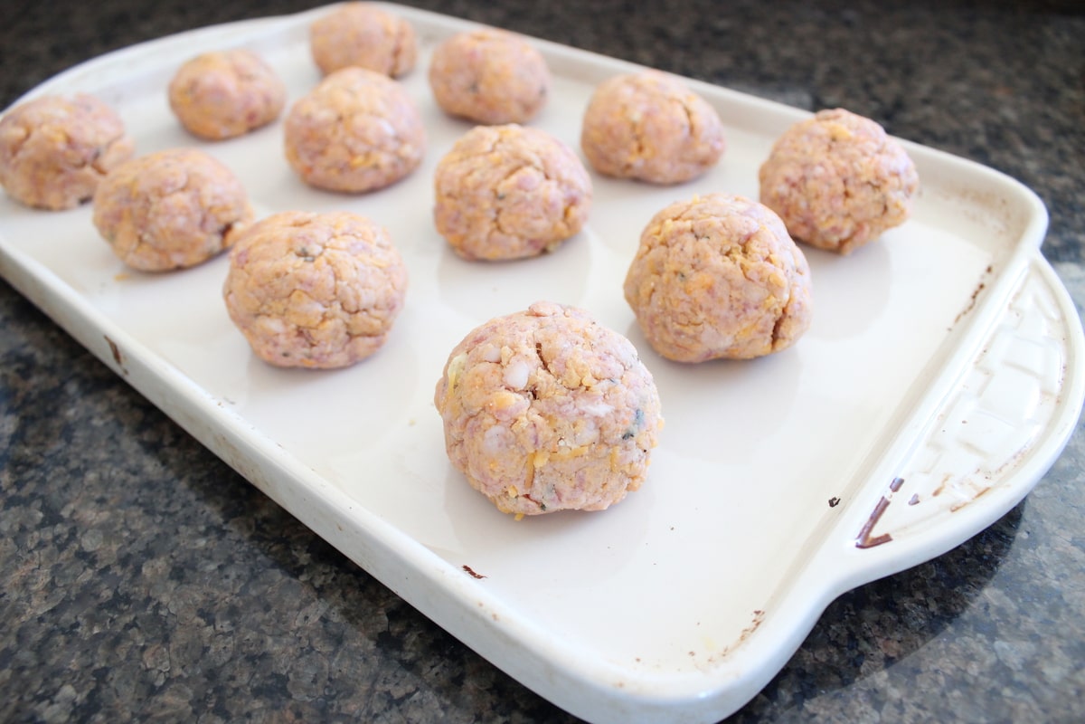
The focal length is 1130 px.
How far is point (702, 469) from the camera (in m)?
0.26
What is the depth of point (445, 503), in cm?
25.0
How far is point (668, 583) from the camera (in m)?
0.23
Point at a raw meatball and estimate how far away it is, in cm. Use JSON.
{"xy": [549, 410], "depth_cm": 23.3}
